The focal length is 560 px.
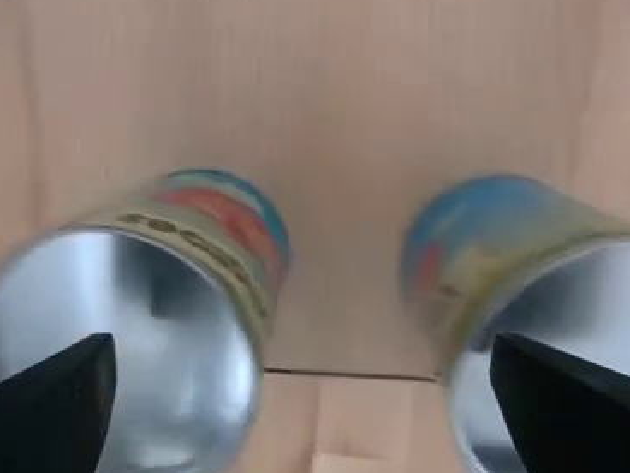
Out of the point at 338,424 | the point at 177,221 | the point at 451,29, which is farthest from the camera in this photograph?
the point at 338,424

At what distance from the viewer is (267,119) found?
0.241 meters

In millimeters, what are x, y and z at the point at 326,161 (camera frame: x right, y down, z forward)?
(4, -32, 245)

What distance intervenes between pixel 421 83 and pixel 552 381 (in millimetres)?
169

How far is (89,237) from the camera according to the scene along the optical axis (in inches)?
4.32

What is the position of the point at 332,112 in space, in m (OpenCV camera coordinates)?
(0.007, -0.053, 0.240)

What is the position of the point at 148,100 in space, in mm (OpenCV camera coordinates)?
(-74, -60, 240)

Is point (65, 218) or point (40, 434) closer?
point (40, 434)

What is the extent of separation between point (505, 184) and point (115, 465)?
6.40 inches

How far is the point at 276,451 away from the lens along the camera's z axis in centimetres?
28.3

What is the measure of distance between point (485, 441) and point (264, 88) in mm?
170

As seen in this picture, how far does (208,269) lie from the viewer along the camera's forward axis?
0.383 ft

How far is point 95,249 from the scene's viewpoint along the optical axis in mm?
110

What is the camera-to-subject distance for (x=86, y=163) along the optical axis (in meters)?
0.247

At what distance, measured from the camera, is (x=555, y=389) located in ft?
0.297

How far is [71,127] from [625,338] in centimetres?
22.6

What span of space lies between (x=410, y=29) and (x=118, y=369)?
180mm

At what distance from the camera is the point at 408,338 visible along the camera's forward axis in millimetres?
265

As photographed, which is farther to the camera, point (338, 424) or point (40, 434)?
point (338, 424)

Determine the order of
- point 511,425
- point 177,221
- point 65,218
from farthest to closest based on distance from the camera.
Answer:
point 65,218 > point 177,221 > point 511,425

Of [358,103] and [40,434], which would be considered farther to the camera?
[358,103]

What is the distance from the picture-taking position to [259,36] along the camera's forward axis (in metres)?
0.233

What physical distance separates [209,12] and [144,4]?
28mm
